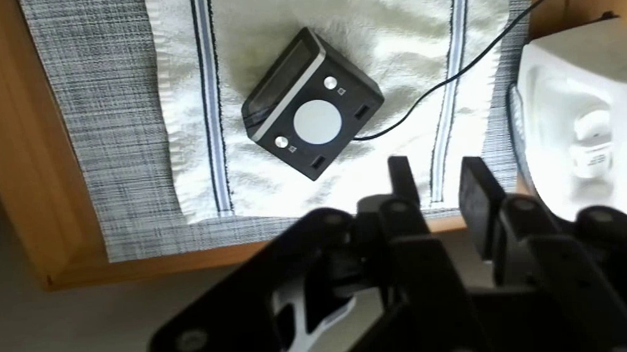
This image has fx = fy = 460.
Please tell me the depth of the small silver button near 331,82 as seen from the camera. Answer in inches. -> It's 14.7 in away.
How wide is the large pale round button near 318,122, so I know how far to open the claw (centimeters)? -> Probably around 4.1 cm.
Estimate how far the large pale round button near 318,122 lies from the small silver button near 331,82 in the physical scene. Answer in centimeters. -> Roughly 3.7 cm in a straight line.
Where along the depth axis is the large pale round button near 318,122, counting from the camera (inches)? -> Depth: 15.2 in.
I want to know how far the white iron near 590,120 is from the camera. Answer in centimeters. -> I'd say 42.1 cm.
